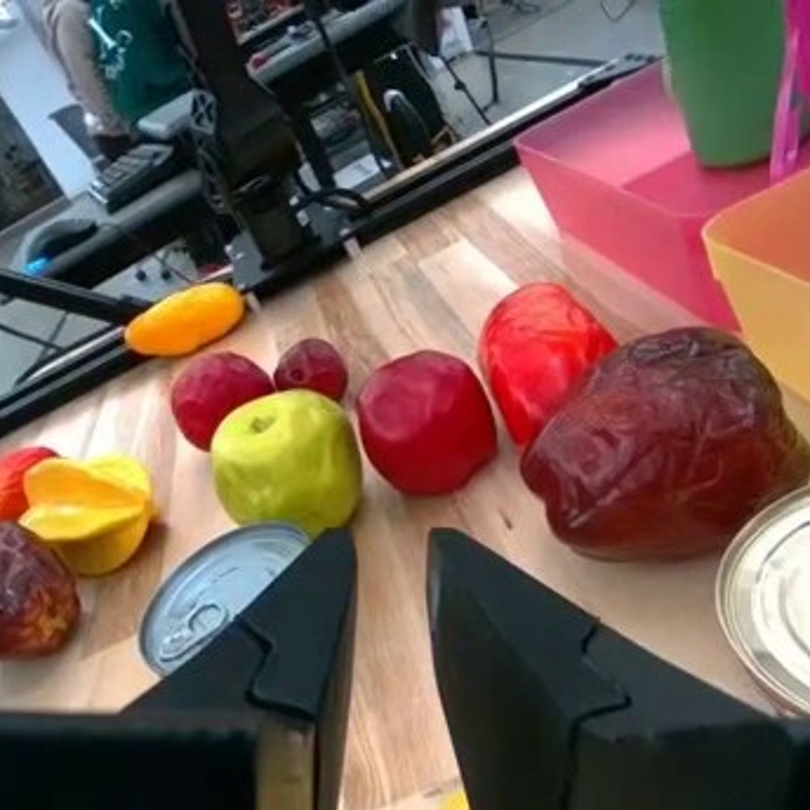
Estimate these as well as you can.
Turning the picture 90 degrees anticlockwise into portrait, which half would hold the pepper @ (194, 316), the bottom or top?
Bottom
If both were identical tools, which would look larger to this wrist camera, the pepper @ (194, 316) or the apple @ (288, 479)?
The apple
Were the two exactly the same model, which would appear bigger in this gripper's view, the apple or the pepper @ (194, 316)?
The apple
